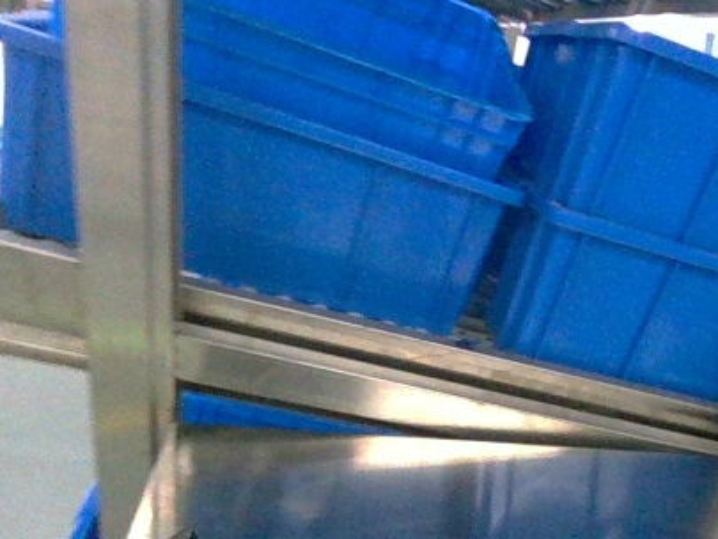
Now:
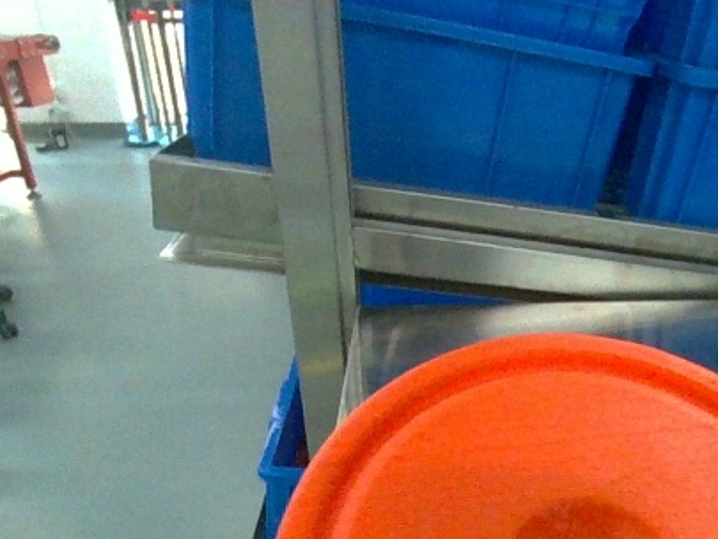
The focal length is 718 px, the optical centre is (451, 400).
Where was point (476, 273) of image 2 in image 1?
[315, 397]
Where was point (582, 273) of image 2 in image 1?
[431, 407]
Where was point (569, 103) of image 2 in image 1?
[435, 222]
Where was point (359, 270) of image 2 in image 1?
[179, 380]
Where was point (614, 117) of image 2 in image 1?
[480, 242]
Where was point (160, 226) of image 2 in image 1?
out of view
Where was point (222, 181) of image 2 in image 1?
[22, 263]
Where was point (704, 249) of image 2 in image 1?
[560, 389]
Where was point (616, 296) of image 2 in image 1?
[464, 434]
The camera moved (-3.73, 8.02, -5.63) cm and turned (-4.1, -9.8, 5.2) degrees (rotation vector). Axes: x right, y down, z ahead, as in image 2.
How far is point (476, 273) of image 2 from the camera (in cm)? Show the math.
In image 1: (315, 397)
Lens distortion: small
Without the rotation = (315, 397) rotated by (4.1, 9.8, -5.2) degrees = (437, 353)
Shift in y = 353 - 273 = 80 px
Pixels from centre = 353 - 400 = -47 px
Depth = (focal length · move down - pixels from centre · move ahead) / shift = (718 · 8.02 - (-47) · (-5.63)) / 80 = (5758.36 - 264.61) / 80 = 5493.75 / 80 = 68.7 cm
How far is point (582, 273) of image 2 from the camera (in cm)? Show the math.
In image 1: (431, 407)
Lens distortion: small
Without the rotation = (431, 407) rotated by (4.1, 9.8, -5.2) degrees = (553, 351)
Shift in y = 351 - 273 = 78 px
Pixels from centre = 351 - 400 = -49 px
Depth = (focal length · move down - pixels from centre · move ahead) / shift = (718 · 8.02 - (-49) · (-5.63)) / 78 = (5758.36 - 275.87) / 78 = 5482.49 / 78 = 70.3 cm
